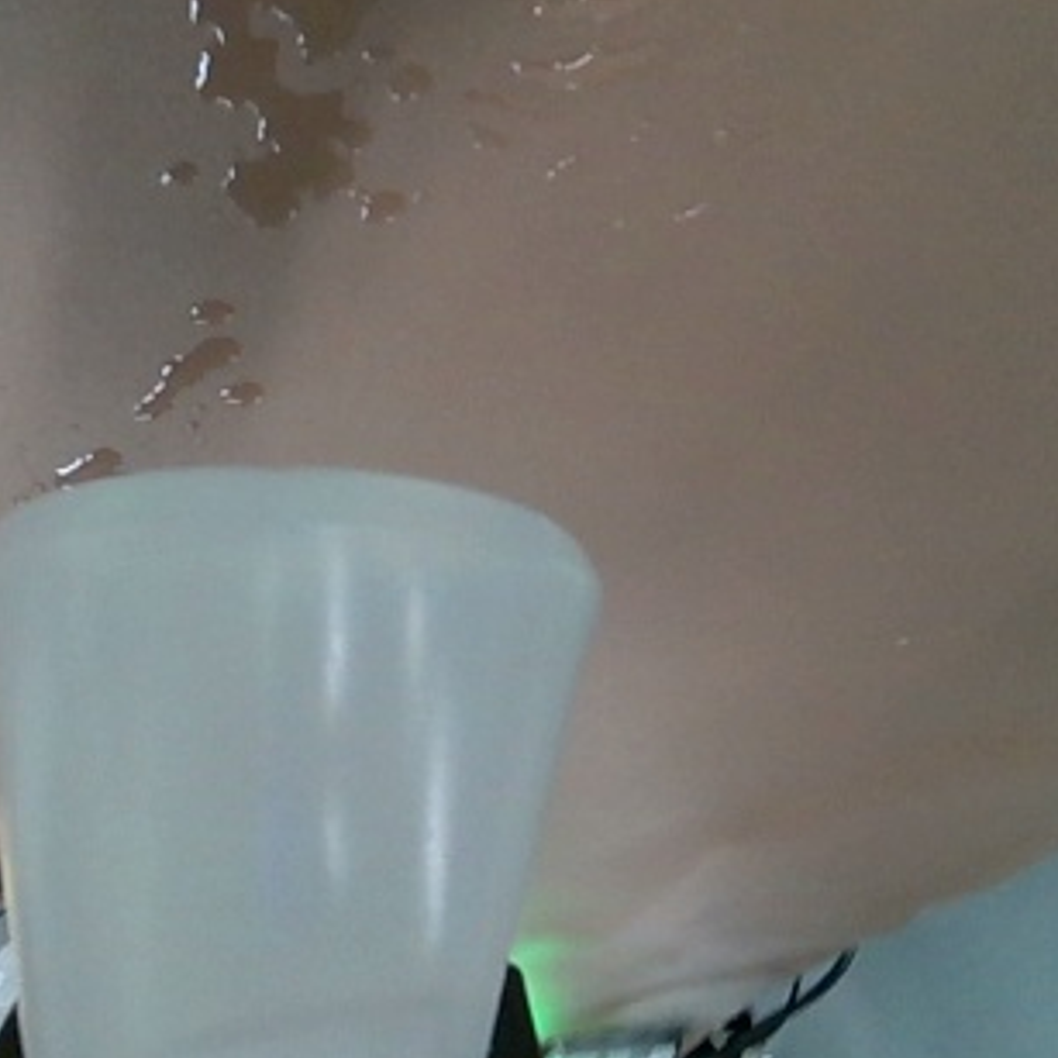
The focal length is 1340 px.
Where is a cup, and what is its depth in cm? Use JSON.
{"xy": [280, 687], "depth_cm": 12.7}
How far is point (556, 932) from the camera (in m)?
0.888
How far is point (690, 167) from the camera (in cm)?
31.2
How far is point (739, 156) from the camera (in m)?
0.313
